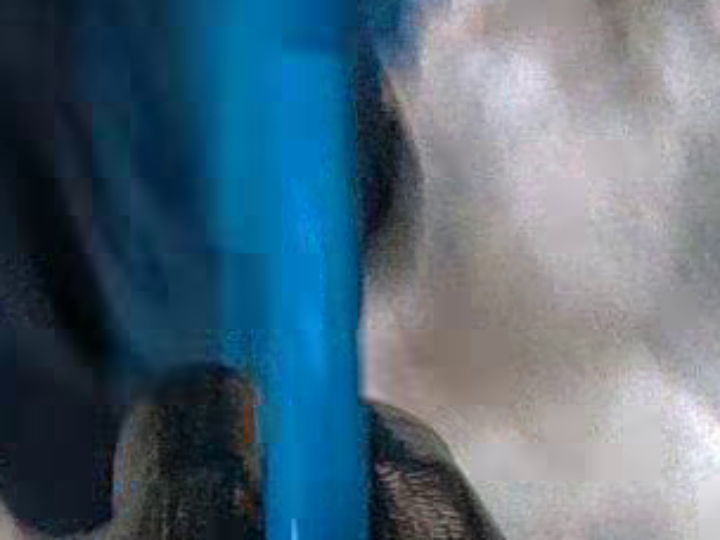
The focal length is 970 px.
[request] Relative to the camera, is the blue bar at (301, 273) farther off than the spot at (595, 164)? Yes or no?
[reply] no
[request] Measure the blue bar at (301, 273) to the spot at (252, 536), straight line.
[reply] ~1.9 cm
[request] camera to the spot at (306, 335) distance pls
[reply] ~6.8 cm
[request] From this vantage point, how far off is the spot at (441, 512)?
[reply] ~6.8 cm
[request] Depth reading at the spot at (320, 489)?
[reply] ~6.4 cm
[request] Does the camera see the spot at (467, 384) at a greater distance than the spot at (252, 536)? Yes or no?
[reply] yes
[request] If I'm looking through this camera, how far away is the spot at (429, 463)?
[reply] ~7.4 cm
